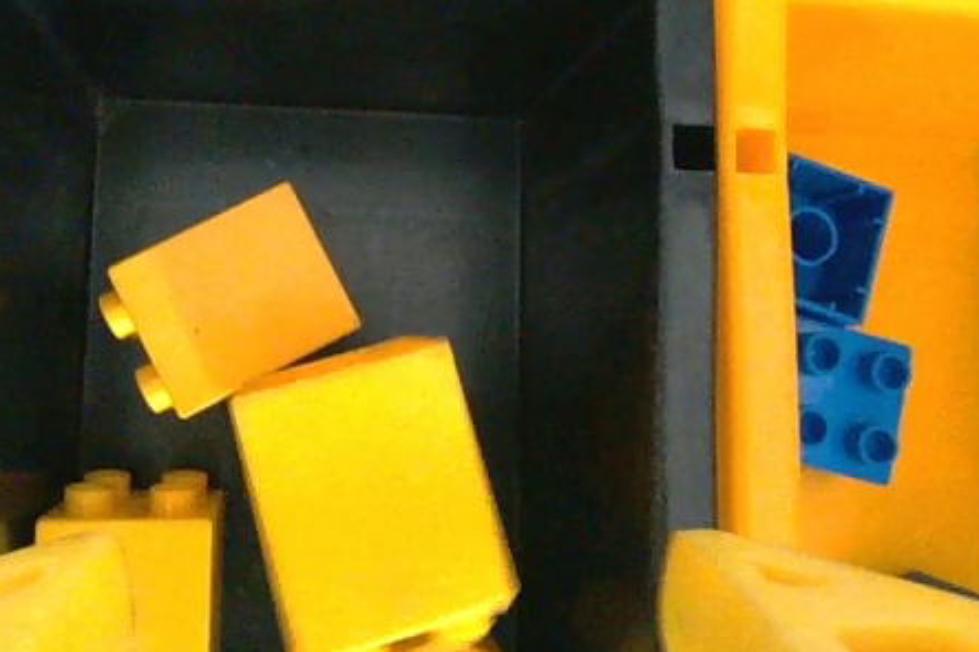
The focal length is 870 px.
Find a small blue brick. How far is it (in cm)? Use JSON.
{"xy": [856, 374], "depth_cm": 18.8}
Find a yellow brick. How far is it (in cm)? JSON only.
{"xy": [365, 474], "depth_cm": 14.6}
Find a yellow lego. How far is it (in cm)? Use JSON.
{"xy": [237, 297], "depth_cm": 16.4}
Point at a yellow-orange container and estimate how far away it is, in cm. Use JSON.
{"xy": [949, 80], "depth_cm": 16.9}
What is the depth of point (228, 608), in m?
0.189
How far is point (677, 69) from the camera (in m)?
0.132
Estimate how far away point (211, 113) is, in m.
0.199
